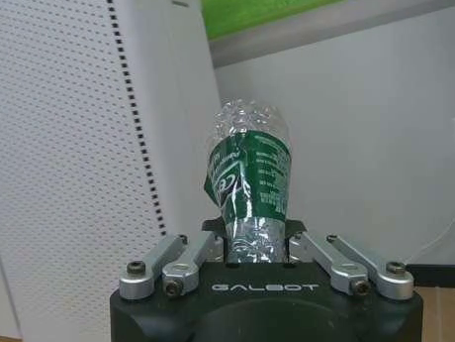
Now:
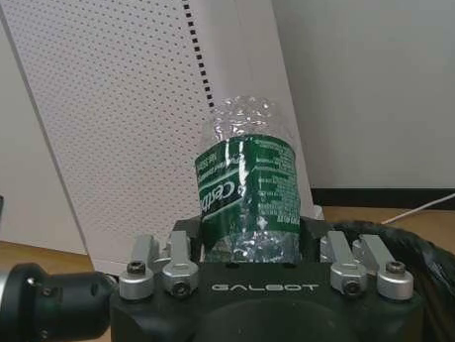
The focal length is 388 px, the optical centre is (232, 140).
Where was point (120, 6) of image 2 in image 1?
[67, 92]
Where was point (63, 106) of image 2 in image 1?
[5, 182]
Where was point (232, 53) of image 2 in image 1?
[175, 139]
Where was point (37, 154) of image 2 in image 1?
out of view
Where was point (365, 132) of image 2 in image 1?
[309, 207]
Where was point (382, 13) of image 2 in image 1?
[320, 98]
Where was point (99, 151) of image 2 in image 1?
[39, 229]
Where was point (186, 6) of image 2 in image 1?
[130, 97]
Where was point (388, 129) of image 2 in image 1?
[330, 205]
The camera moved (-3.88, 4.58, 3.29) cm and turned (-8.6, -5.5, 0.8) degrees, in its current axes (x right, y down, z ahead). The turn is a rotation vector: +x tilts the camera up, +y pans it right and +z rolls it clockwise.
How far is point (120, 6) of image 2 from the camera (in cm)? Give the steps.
Same point in image 1: (67, 92)
Lens distortion: small
Corrected for the turn = (67, 92) rotated by (8.6, 5.5, -0.8) degrees = (104, 36)
Shift in y = 36 - 6 = 30 px
Pixels from centre = 36 - 140 = -104 px
Depth = (focal length × move down - pixels from centre × move ahead) / shift = (388 × 4.58 - (-104) × 3.29) / 30 = (1777.04 - (-342.16)) / 30 = 2119.2 / 30 = 70.6 cm
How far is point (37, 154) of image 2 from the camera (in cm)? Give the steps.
Same point in image 1: out of view, so can't triangulate
Estimated depth ≈ 106.2 cm
